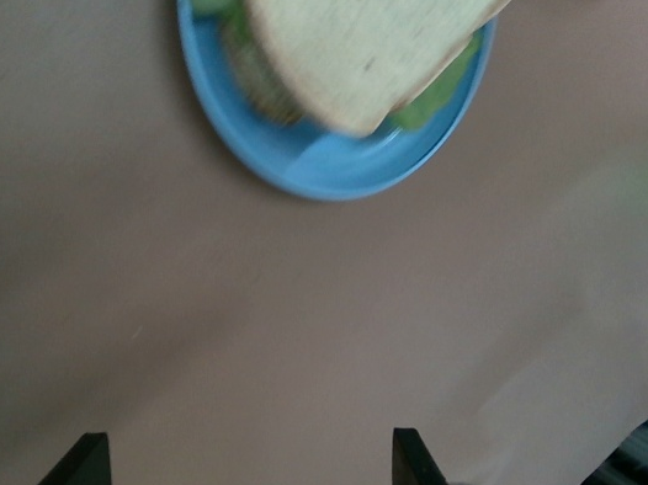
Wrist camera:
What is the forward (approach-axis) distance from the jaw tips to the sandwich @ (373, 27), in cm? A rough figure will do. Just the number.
8
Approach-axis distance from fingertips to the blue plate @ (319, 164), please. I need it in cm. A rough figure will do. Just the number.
14
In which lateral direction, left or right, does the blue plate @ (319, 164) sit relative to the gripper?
right
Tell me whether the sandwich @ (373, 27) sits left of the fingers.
No
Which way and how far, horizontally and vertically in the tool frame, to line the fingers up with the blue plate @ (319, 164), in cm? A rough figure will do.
right 3; up 11
